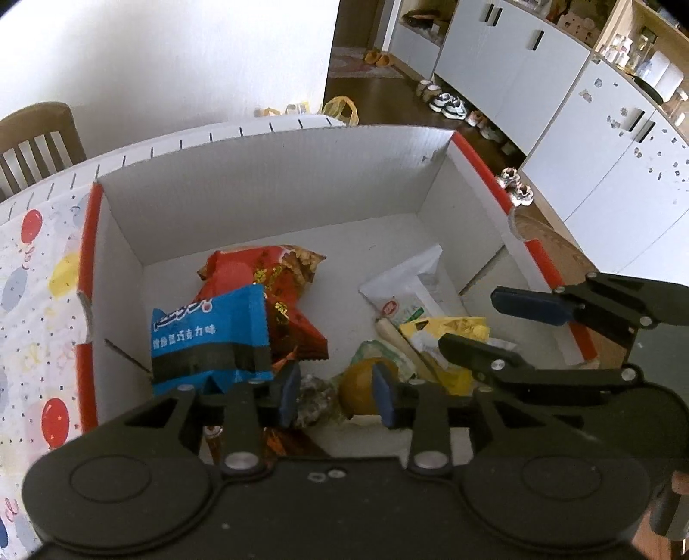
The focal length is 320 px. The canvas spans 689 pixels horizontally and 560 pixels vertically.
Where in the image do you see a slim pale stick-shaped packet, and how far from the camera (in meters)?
[398, 345], 0.236 meters

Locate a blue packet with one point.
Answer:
(211, 332)

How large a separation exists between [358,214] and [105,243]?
213 millimetres

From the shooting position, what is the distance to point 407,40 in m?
1.917

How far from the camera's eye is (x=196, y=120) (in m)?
0.897

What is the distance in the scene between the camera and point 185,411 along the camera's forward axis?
76mm

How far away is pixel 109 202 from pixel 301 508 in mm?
223

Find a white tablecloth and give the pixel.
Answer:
(39, 276)

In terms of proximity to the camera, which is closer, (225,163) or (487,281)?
(225,163)

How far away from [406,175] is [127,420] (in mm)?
267

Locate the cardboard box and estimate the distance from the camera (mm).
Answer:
(267, 190), 230 mm

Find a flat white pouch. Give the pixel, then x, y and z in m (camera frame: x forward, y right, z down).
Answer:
(409, 289), at (0.236, 0.053, -0.003)

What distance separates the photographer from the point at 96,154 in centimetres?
78.7

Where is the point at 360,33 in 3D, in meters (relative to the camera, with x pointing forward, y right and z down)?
(2.074, 0.187, -2.215)

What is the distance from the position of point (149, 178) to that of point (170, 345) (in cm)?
11.3

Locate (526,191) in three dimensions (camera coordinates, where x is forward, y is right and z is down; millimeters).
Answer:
(1439, 1003, -543)

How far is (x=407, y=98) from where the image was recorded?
1903 mm

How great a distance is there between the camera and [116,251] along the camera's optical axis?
18.2cm

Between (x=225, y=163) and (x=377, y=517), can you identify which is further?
(x=225, y=163)

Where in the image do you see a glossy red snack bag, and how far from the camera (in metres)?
(267, 284), 0.190 metres

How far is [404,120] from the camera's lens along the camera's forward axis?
5.737ft

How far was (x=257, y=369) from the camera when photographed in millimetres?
157

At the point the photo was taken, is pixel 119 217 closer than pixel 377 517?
No
